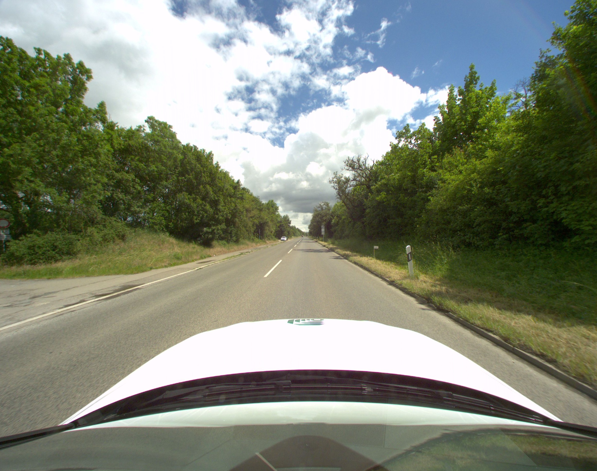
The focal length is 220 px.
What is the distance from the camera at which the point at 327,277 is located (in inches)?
317

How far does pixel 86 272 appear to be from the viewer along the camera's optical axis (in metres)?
10.4

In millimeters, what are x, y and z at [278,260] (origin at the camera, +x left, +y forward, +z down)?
(1529, 13885, 1605)

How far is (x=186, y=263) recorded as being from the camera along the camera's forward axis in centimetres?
1438

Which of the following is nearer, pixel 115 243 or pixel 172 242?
pixel 115 243

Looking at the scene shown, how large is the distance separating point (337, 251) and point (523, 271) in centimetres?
1320

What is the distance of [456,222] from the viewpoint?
32.0ft

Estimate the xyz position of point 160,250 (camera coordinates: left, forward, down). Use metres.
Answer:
(9.83, 15.46, 1.14)

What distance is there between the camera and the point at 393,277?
717cm

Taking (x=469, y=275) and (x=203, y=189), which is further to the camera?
(x=203, y=189)

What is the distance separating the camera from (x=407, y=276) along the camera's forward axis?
704 centimetres

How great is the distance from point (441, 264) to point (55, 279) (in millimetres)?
15975

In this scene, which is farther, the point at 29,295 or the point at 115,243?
the point at 115,243

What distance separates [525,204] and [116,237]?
2122 centimetres

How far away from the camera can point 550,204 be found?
6302 millimetres

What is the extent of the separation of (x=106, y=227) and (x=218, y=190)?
946 centimetres

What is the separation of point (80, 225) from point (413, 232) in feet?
69.8

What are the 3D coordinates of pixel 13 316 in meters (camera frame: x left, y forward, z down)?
(6.50, 5.03, 1.83)

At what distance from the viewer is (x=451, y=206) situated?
11.0 m

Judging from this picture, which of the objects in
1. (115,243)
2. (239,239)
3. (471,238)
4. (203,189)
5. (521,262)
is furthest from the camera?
(239,239)

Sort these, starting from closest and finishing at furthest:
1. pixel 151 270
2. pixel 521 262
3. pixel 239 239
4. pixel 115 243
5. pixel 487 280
pixel 487 280 < pixel 521 262 < pixel 151 270 < pixel 115 243 < pixel 239 239

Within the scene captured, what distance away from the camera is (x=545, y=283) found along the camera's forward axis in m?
5.19

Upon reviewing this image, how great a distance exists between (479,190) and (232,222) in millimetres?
27957
